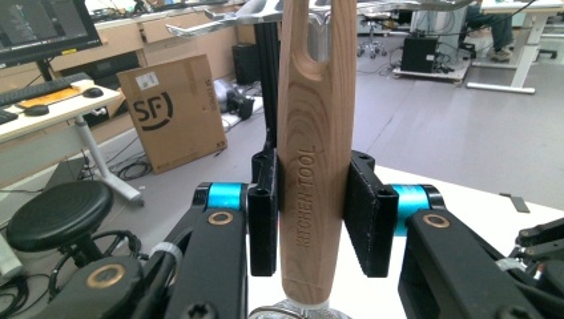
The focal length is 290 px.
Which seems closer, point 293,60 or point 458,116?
point 293,60

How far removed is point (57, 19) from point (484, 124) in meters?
2.691

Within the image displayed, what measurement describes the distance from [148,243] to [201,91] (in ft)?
3.118

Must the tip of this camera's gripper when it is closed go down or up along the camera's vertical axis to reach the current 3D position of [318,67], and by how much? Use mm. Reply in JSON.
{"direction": "up", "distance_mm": 34}

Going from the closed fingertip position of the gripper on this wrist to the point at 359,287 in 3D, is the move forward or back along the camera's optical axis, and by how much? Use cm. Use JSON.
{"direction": "forward", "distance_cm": 31.8}

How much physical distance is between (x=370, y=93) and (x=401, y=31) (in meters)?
2.405

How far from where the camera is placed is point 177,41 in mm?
2646

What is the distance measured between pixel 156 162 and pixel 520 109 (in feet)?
9.002

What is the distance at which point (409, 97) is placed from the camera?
8.561 ft

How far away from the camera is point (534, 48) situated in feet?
7.789

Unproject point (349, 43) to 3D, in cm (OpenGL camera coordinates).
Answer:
(1.9, 3.2, -8.0)

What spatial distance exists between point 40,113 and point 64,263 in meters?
0.660

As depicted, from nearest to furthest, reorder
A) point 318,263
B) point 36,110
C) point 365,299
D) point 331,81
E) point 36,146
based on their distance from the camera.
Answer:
point 331,81 → point 318,263 → point 365,299 → point 36,110 → point 36,146

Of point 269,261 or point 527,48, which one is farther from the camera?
point 527,48

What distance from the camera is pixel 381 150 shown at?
6.307 feet

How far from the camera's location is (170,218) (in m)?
1.520

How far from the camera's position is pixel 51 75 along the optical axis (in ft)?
4.855

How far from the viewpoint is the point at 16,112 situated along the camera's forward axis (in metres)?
1.200

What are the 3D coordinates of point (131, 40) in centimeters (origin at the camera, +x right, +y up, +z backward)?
(-122.0, 96.1, -231.3)

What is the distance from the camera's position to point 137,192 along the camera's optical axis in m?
1.616

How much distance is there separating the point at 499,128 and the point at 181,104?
7.183 ft

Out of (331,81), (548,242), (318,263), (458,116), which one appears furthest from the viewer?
(458,116)

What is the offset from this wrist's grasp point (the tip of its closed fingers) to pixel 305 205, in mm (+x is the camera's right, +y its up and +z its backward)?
(-2, -8, 18)

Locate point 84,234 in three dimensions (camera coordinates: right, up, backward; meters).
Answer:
(-0.637, -0.242, -0.923)

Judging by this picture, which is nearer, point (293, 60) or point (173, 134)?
point (293, 60)

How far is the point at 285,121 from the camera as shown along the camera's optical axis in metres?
0.089

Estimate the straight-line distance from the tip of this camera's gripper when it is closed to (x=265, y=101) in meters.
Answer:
1.370
